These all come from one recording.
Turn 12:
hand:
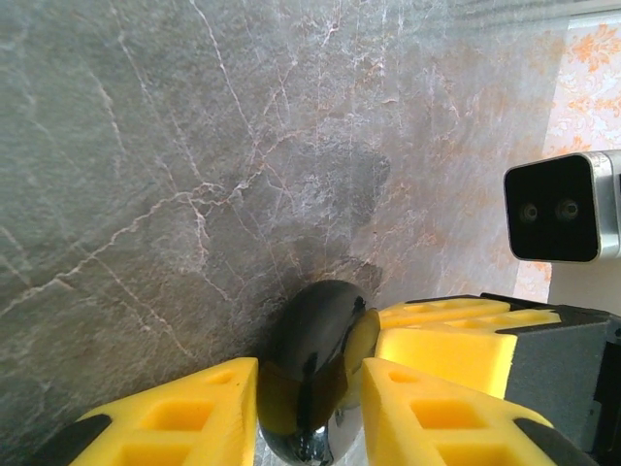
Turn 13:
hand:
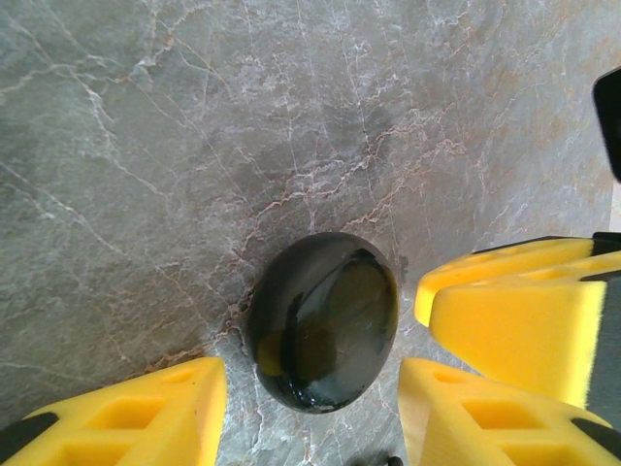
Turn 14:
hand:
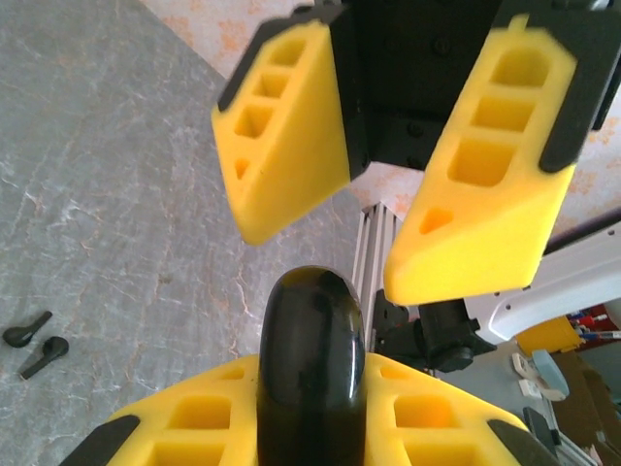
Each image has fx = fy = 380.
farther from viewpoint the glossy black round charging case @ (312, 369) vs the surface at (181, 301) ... the surface at (181, 301)
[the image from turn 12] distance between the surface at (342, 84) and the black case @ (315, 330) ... 7 cm
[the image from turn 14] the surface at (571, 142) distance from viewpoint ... 7 cm
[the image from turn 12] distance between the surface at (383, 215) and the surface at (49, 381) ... 12 cm
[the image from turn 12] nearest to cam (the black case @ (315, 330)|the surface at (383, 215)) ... the black case @ (315, 330)
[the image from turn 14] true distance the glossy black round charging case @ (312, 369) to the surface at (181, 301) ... 32 cm
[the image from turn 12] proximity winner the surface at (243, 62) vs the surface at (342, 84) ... the surface at (243, 62)
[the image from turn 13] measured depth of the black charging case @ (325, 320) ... 9 cm
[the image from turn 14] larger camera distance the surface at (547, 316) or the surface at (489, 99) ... the surface at (547, 316)
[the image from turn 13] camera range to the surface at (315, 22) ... 11 cm
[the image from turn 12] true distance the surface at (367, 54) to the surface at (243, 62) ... 5 cm
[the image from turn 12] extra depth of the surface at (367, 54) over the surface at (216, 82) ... 4 cm
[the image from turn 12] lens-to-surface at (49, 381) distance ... 6 cm
